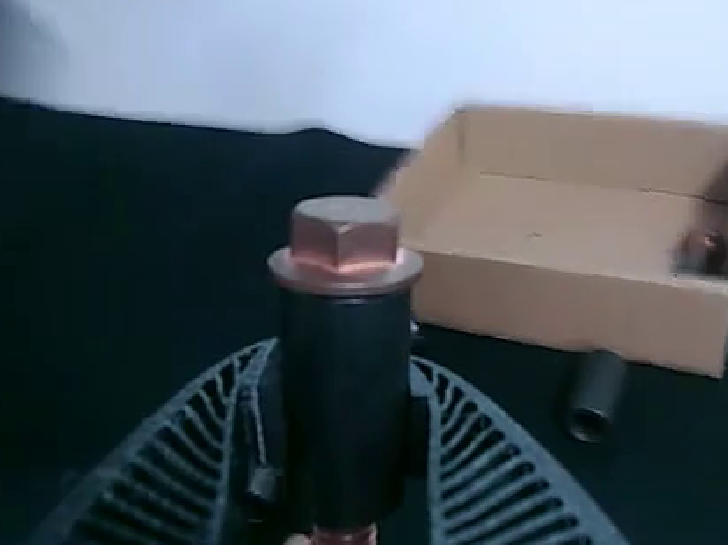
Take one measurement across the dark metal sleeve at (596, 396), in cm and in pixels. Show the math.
Real size ~ 1.2 cm
Edge pixels: (574, 389), (619, 403)
Apparent size = sqrt((619 - 574)**2 + (403 - 389)**2) = 47 px
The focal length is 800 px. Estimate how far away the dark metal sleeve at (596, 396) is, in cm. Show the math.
Distance from the camera = focal length * real size / apparent size = 800 * 1.2 / 47 = 20.4 cm
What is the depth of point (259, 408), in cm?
11.2
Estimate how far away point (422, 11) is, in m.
0.355
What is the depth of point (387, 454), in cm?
11.8
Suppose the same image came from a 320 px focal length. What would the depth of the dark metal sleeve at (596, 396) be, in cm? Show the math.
Distance from the camera = focal length * real size / apparent size = 320 * 1.2 / 47 = 8.2 cm
